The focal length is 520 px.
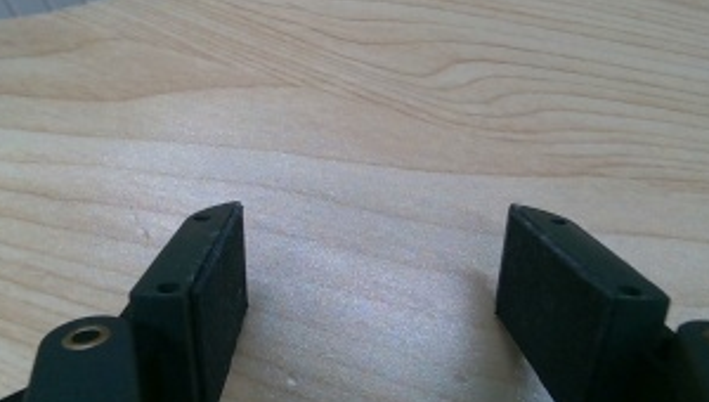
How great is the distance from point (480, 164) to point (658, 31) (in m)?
0.078

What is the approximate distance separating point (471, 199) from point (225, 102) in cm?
6.8

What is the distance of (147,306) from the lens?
64 millimetres

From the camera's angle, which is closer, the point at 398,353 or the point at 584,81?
the point at 398,353

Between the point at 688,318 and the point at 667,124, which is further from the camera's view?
the point at 667,124

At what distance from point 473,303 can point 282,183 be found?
52mm

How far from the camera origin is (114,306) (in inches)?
4.13

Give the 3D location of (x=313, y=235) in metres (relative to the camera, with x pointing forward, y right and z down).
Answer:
(0.116, -0.010, 0.008)

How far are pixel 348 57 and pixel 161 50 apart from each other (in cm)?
5.3

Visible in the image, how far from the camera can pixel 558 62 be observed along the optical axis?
0.150 m

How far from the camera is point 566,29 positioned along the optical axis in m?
0.157

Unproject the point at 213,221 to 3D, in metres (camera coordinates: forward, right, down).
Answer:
(0.085, -0.024, 0.003)

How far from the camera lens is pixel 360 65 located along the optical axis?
145mm

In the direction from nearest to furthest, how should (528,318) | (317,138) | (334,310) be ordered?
(528,318) < (334,310) < (317,138)

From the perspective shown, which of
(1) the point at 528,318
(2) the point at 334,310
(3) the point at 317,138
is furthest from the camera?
(3) the point at 317,138

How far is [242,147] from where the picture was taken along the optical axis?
0.128m

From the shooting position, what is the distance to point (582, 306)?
71 millimetres

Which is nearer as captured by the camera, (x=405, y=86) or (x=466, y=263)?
(x=466, y=263)

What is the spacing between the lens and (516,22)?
0.158m

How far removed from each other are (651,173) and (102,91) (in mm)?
143

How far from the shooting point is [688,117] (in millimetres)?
141

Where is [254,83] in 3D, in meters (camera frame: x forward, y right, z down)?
(0.140, -0.027, -0.032)

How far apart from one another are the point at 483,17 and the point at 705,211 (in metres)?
0.080
